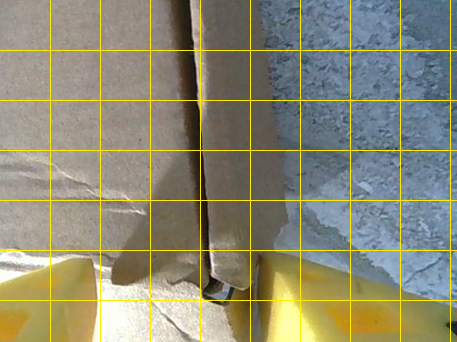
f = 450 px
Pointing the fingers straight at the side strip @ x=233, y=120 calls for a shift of 1 centimetre right and 3 centimetres up.
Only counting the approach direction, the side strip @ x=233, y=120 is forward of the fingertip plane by 1 centimetre.
